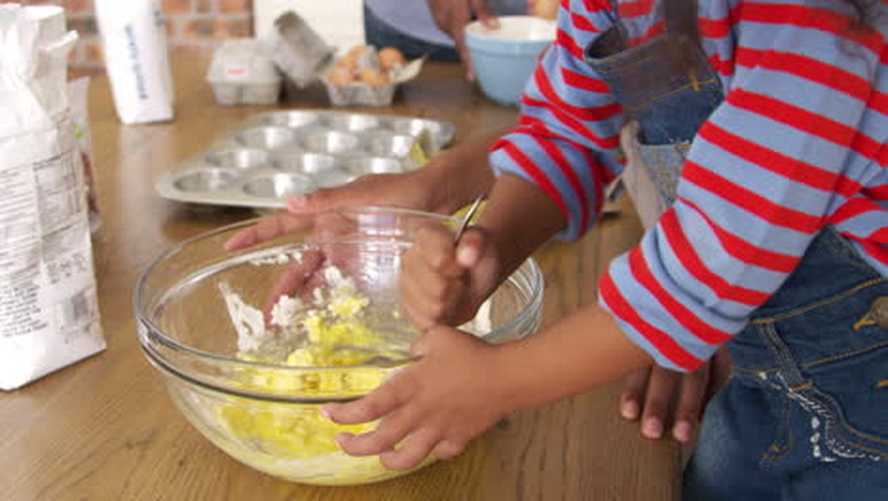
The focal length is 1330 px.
Which is closer to the camera if you compare the glass mixing bowl at (298,334) and point (881,181)?

point (881,181)

Please tell me whether point (788,249) or the metal muffin tin is farther from the camera.

metal muffin tin

Which object lies further away from the lens, point (76,365) or point (147,71)?

point (147,71)

Estimate, in the real 3D scene, the distance from the glass mixing bowl at (298,334) to the metal muffin tin at (300,156). Use centimetres.

33.6

Give me the direct distance from point (147,71) to point (788,249). Use centimetres.

81.4

